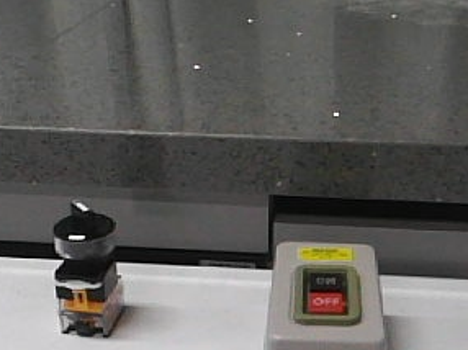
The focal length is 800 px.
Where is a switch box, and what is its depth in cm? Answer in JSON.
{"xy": [326, 332], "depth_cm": 38.1}
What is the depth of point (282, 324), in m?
0.39
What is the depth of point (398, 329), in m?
0.47
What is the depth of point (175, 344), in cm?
46.3
